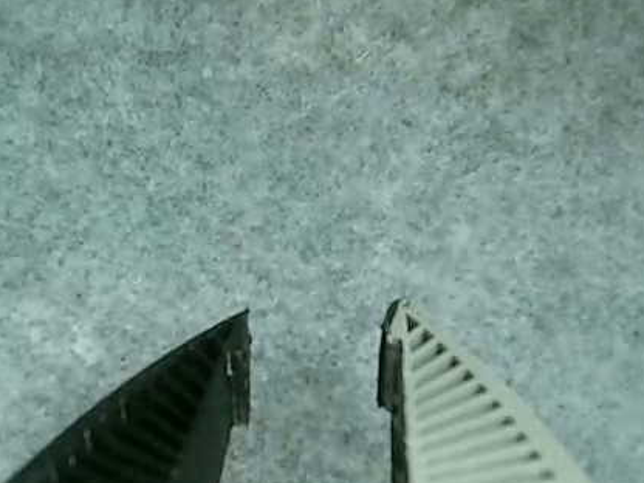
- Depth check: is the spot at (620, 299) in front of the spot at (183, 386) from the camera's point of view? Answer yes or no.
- no
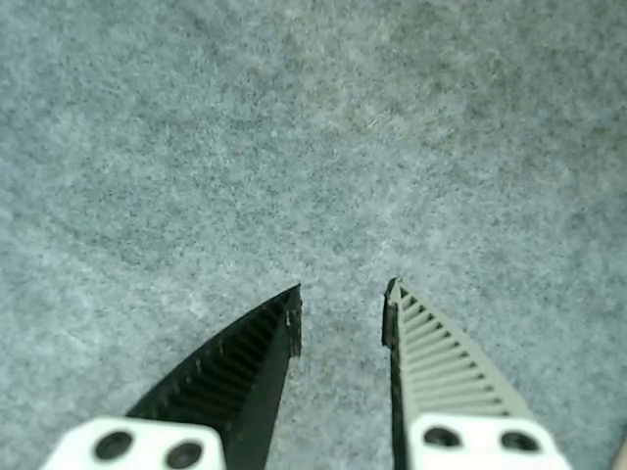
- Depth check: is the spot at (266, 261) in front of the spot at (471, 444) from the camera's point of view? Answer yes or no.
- no
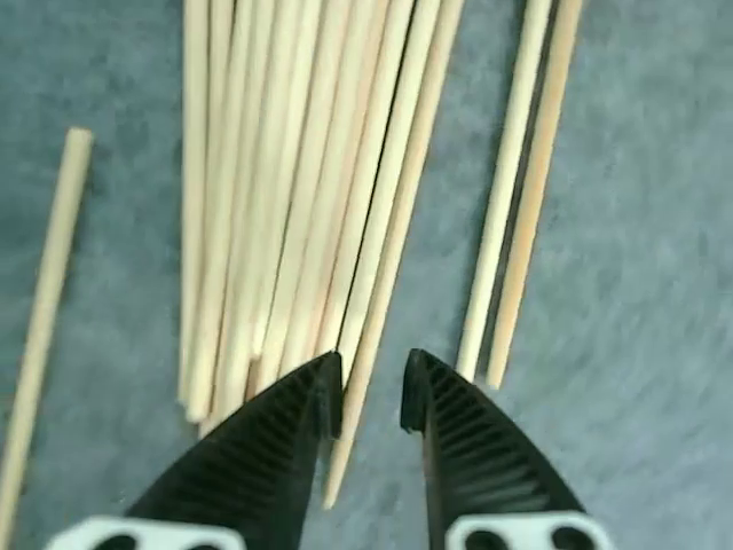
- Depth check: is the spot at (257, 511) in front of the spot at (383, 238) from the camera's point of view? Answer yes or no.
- yes
